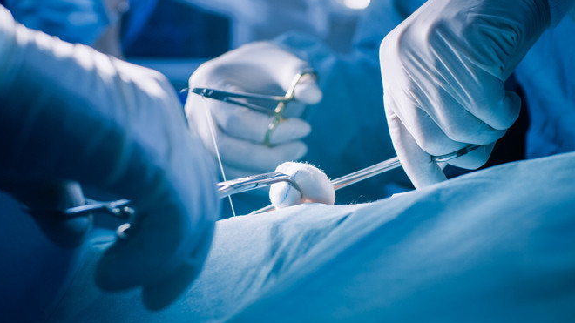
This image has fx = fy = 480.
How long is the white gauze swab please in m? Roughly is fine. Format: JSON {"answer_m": 0.05}
